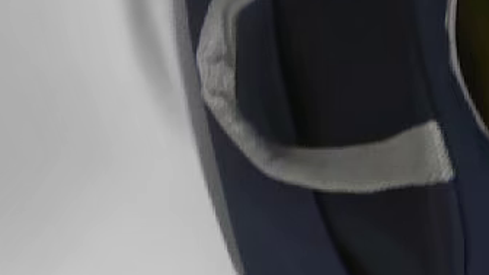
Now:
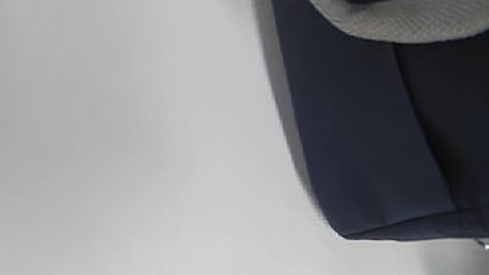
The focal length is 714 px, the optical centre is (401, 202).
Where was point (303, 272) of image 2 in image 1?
out of view
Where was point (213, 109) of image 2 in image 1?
[150, 205]
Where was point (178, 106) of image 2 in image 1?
[117, 205]
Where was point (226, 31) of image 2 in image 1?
[161, 131]
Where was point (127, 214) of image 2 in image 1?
out of view
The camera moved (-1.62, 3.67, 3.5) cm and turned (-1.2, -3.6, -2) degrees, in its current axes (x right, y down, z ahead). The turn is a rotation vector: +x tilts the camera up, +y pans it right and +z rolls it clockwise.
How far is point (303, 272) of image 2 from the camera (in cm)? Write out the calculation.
Same point in image 1: out of view, so can't triangulate
Estimated depth ≈ 37.8 cm
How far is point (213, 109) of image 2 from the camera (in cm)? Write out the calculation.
Same point in image 1: (150, 205)
Lens distortion: small
Without the rotation = (150, 205) rotated by (1.2, 3.6, 2) degrees = (200, 182)
Disparity in y = 182 − 109 = 73 px
Pixels from centre = 182 − 202 = -20 px
Depth = (focal length × move down − pixels from centre × move ahead) / disparity = (714 × 3.67 − (-20) × 3.5) / 73 = (2620.38 − (-70)) / 73 = 2690.38 / 73 = 36.9 cm
